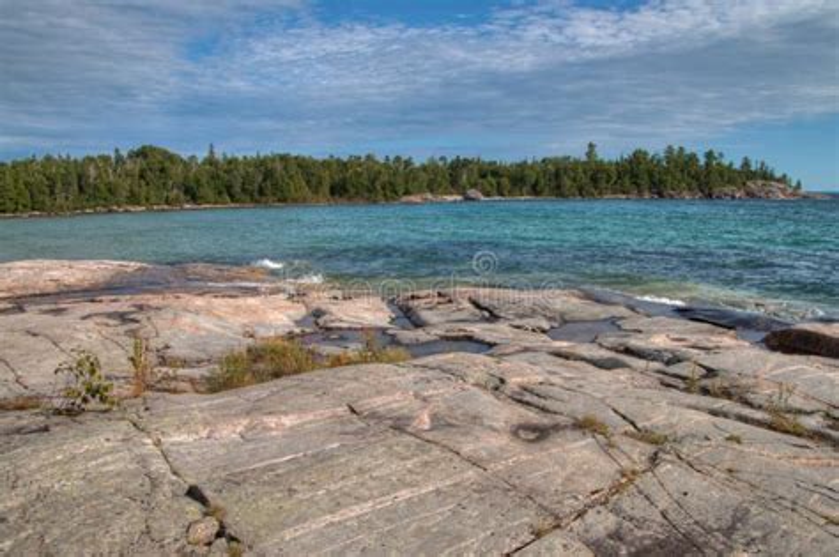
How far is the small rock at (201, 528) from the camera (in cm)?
519.5
